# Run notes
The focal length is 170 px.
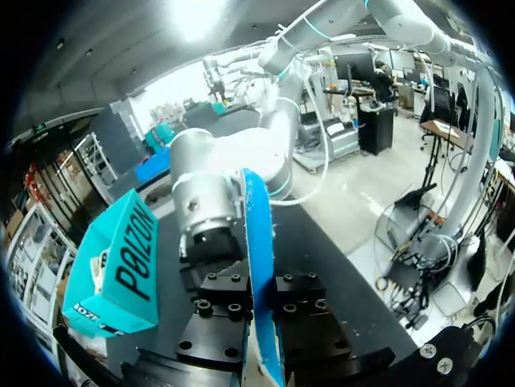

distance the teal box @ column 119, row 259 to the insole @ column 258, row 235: 14.0 in
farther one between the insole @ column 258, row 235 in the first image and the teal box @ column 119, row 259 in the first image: the teal box
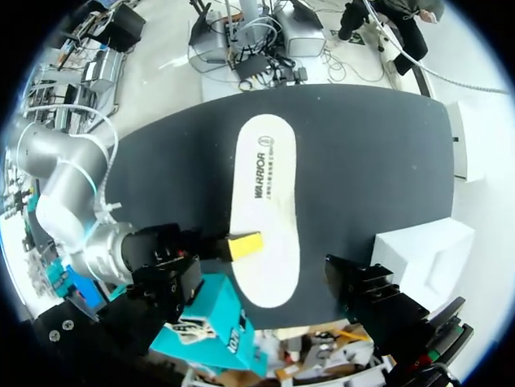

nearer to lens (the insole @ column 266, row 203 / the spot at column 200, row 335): the insole @ column 266, row 203
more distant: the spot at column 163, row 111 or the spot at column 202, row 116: the spot at column 163, row 111
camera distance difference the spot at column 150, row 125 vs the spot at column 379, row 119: 2.2 in
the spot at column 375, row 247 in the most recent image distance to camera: 13.7 in
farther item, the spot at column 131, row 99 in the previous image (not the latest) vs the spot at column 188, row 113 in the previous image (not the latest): the spot at column 131, row 99 in the previous image (not the latest)
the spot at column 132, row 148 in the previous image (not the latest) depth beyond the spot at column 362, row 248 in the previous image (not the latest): 18.8 in
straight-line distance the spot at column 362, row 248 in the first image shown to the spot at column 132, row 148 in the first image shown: 82.8 in
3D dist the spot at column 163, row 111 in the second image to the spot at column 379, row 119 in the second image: 51.5 in
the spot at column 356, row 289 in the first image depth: 8.5 in
